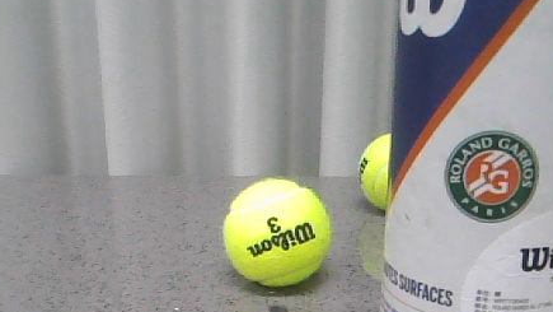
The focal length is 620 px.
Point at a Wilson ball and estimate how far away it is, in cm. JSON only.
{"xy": [373, 167], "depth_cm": 52.2}
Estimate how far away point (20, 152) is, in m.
0.673
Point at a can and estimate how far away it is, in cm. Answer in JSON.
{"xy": [506, 36], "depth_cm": 19.0}
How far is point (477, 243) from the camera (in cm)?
21.2
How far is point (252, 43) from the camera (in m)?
0.623
